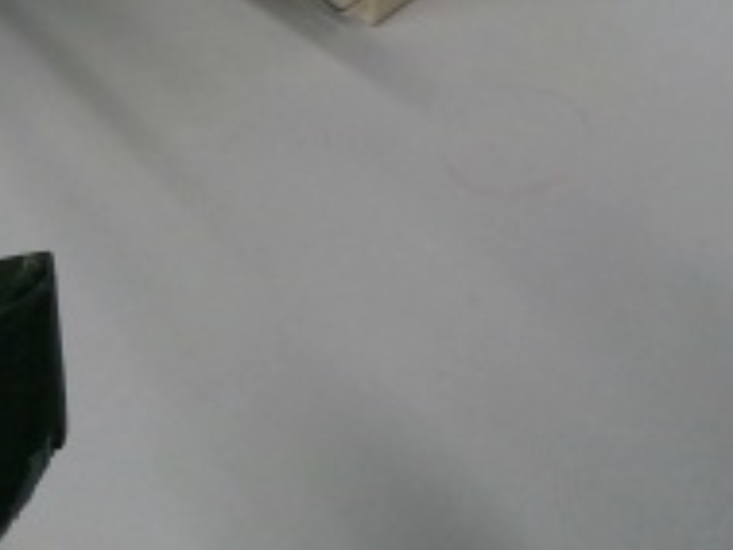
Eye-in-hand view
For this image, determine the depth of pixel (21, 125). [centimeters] 28.0 cm
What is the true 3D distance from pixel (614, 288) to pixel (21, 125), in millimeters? 199 mm
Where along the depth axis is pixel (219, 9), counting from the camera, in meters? 0.296 m
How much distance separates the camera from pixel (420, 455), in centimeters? 18.1 cm
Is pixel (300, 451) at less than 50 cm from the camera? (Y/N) Y
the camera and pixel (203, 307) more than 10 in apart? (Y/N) N
